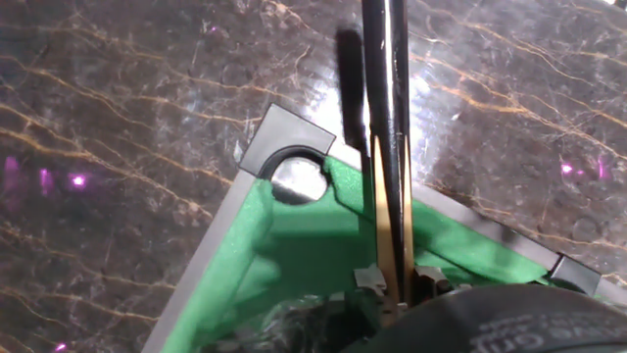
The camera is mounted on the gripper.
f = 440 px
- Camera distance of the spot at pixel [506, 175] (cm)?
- Looks like 29.9 cm.
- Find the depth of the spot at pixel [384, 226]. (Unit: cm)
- Roughly 17.3 cm.
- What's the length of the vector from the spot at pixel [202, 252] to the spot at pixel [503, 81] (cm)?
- Around 22.2 cm.
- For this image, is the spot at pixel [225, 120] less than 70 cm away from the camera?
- yes
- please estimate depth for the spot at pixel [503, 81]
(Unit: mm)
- I'd estimate 299 mm.
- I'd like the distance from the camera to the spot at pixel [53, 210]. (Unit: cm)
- It's 30.6 cm away.
